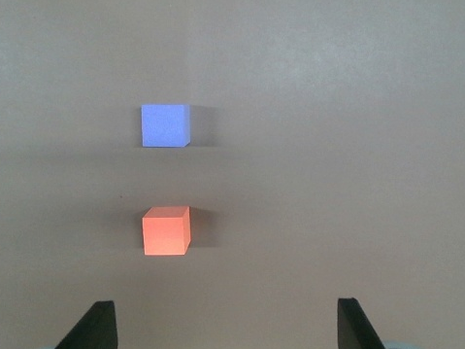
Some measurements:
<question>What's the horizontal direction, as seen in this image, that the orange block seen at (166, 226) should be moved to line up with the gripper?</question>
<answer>right</answer>
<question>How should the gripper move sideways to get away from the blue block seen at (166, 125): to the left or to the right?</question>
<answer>right</answer>
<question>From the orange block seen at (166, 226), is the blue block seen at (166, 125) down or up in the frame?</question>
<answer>up</answer>
